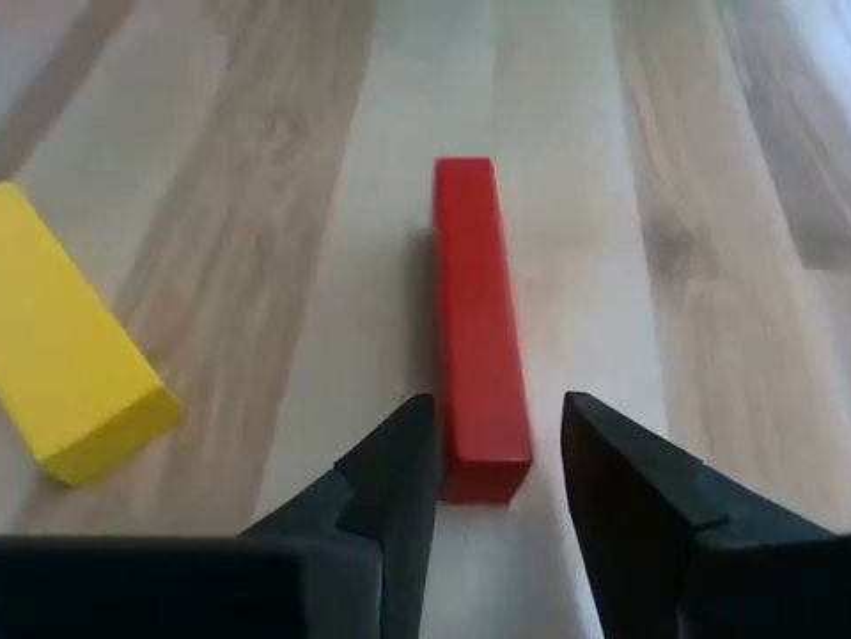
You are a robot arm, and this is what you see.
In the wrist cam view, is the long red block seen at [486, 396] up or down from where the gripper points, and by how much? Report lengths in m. Jog 0.006 metres up.
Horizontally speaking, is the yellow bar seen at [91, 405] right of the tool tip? Nope.
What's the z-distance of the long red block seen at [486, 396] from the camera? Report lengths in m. Its depth is about 0.106 metres.
